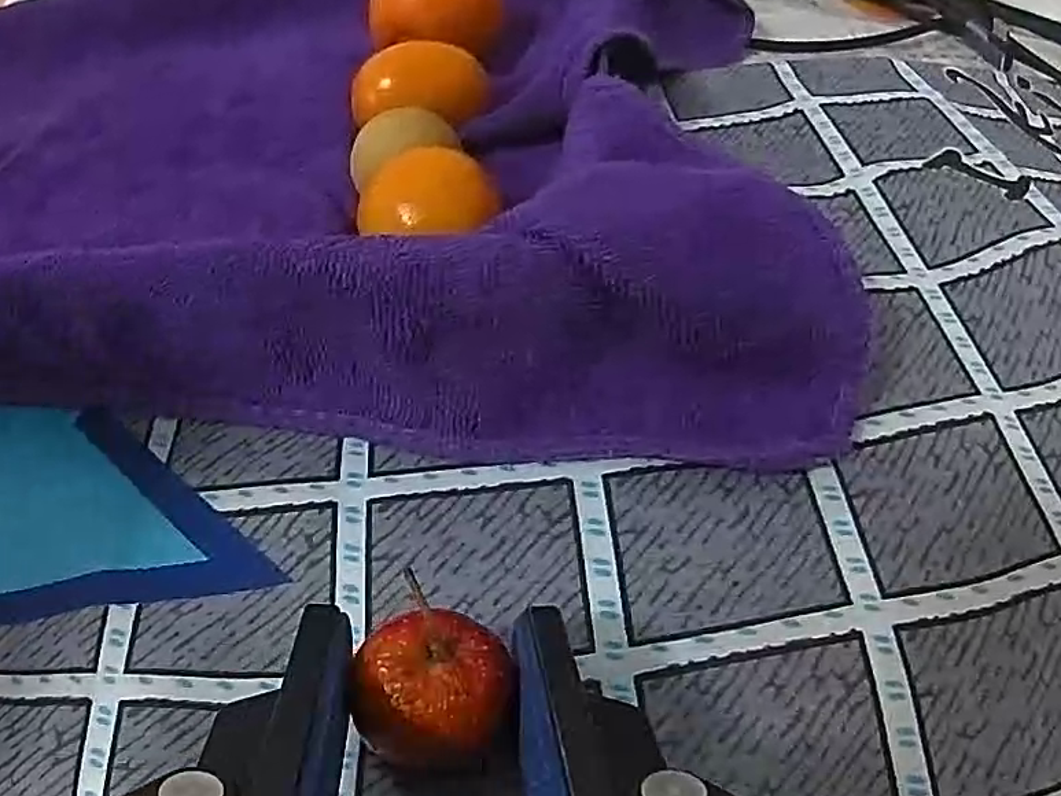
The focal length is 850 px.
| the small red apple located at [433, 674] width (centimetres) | 2 |
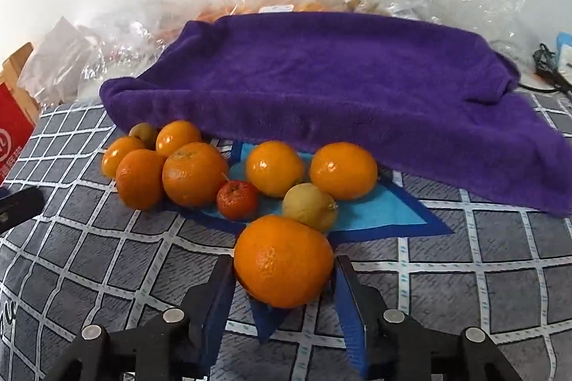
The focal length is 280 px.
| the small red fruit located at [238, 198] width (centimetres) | 2 |
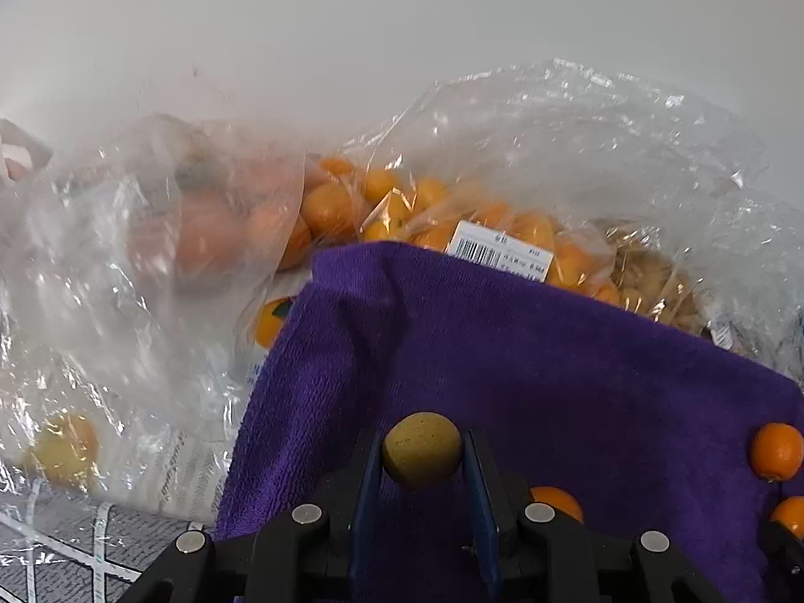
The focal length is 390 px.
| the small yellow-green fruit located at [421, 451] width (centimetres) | 2 |
